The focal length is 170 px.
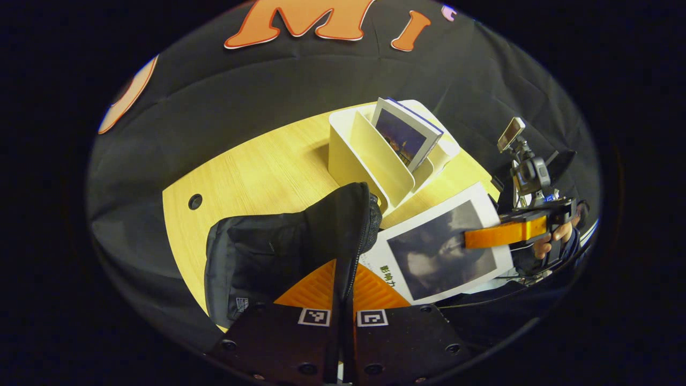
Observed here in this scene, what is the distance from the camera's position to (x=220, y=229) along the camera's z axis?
0.946 ft

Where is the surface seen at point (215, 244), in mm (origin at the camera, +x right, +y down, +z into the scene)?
(-262, 112, 269)

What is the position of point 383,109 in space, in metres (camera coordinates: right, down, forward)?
(0.088, -0.212, 0.317)

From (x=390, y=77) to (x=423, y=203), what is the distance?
0.597m

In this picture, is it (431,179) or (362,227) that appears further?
(431,179)

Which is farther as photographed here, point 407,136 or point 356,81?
point 356,81

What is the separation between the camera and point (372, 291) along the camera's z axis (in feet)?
0.296

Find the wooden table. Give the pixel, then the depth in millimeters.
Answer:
[251, 171], 438 millimeters

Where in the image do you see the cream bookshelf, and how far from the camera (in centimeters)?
(370, 161), 41.1 centimeters

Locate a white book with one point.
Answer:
[437, 252]

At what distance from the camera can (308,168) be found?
46.5 centimetres

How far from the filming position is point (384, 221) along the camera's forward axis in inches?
16.26

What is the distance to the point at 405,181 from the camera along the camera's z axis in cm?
34.3

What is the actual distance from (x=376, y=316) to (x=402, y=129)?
1.151 feet

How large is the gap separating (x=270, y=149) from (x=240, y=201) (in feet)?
0.680

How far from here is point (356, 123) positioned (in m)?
0.370

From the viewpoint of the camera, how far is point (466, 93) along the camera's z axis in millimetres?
532

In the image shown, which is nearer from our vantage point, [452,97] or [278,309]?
[278,309]

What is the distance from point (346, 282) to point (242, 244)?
27.9 centimetres

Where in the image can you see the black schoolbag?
[278,252]

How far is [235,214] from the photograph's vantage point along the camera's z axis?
372 millimetres
